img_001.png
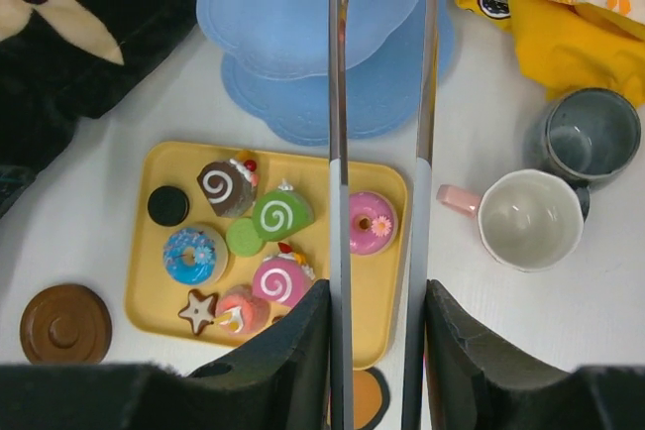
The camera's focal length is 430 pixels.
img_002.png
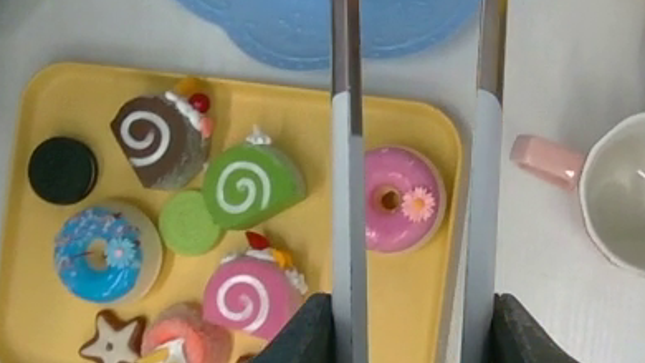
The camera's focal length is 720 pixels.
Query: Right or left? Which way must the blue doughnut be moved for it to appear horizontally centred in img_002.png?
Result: Right.
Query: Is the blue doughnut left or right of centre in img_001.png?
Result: Left.
